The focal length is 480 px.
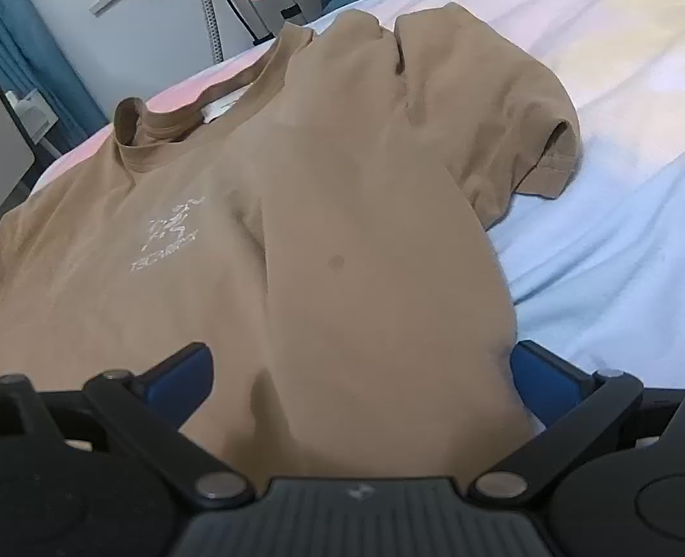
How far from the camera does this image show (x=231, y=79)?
413 mm

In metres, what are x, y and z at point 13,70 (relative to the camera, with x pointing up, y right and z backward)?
(0.831, -1.408, -1.529)

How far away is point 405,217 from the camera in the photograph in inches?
7.51

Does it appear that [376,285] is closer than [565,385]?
No

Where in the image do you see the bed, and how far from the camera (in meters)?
[678, 221], 0.153 meters

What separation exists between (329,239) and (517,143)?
0.092 m

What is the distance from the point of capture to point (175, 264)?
0.268 meters

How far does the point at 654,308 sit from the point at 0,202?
1524 mm

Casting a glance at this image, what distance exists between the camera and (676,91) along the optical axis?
190mm

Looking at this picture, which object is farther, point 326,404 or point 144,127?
point 144,127

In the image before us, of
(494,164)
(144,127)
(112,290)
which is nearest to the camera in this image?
(494,164)

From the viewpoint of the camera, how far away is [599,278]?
0.515ft

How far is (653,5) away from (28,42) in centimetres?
211.5

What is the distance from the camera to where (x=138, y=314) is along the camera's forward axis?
256 mm

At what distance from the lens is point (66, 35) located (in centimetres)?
154.3

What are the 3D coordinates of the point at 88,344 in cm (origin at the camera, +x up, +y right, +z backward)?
(-4.3, -15.6, -26.3)

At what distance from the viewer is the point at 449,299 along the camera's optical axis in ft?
0.529

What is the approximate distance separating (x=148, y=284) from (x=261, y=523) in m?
0.246
